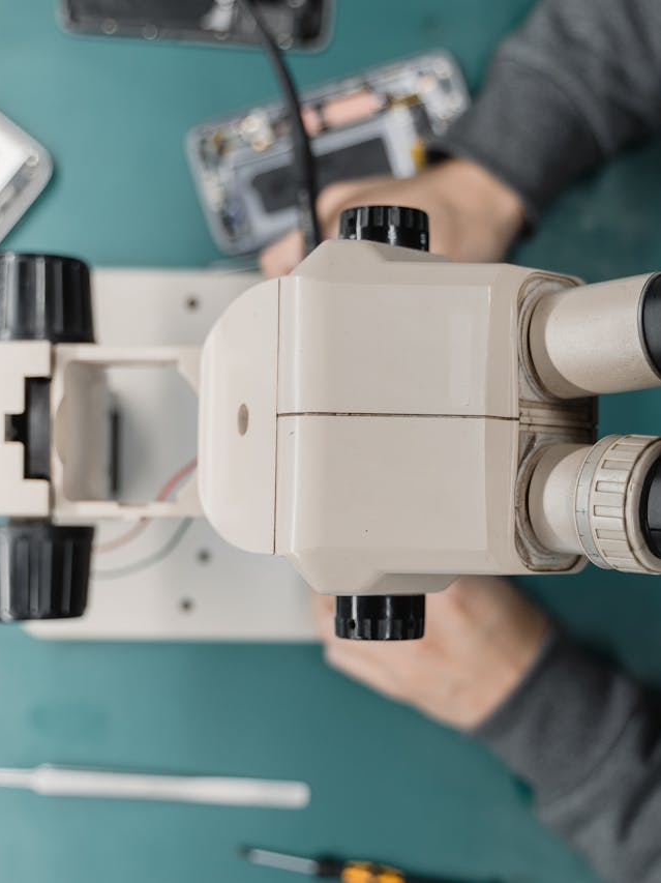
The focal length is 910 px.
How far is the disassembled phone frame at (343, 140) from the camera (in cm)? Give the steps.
Endpoints: (197, 194), (468, 105)
True span ≈ 21.4 cm
Span in pixels = √((468 − 197)² + (194 − 105)²) = 285 px
Depth = focal length × true span / span in pixels = 910 × 21.4 / 285 = 68.3 cm
